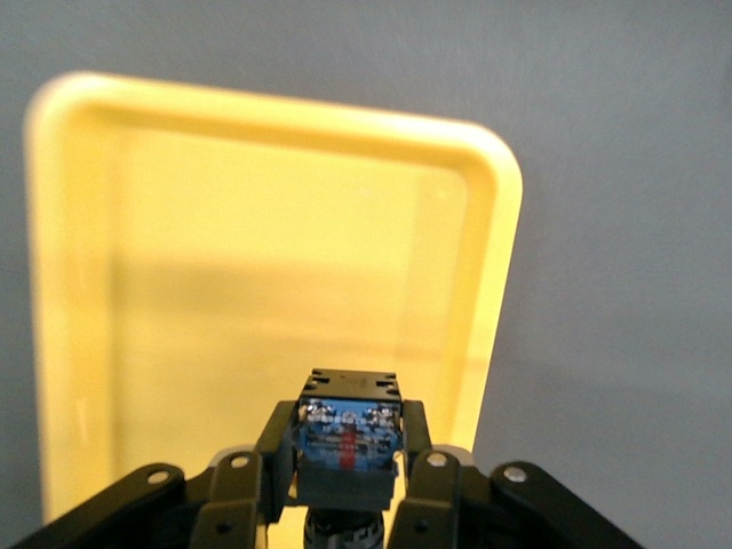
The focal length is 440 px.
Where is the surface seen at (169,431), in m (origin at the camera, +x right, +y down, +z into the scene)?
(-0.140, 0.109, 0.309)

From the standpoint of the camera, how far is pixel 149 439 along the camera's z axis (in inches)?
12.21

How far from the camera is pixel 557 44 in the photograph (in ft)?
0.84

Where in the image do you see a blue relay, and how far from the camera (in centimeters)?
[347,442], 14.4 centimeters

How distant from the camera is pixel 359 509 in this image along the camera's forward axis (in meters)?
0.14

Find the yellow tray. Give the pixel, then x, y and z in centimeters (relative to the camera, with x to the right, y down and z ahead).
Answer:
(287,229), at (-5.1, -2.9, 27.8)

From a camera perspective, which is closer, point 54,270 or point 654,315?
point 54,270

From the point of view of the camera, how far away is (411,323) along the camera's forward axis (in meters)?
0.29

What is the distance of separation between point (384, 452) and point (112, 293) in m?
0.22

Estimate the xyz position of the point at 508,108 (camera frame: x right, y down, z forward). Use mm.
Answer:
(83, -101, 263)

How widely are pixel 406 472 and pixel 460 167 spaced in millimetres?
187

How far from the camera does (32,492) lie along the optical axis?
32.3 centimetres

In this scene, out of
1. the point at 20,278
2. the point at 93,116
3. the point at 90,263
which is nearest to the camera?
the point at 93,116

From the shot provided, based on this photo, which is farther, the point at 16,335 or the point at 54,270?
the point at 16,335

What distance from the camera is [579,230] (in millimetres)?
279

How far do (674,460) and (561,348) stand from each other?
124 millimetres

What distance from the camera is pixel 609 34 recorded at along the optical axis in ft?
0.84

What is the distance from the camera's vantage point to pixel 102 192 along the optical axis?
0.26 m

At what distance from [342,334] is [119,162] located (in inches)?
6.82
